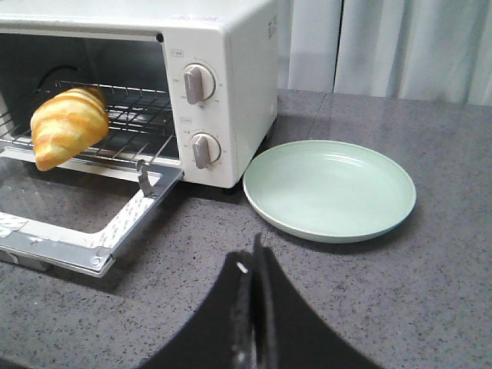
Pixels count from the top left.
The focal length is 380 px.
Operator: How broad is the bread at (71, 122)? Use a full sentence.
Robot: Edge to edge, the bread at (71, 122) spans 98 millimeters.
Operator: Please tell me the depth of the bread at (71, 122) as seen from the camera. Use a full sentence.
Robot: The bread at (71, 122) is at a depth of 406 millimeters.
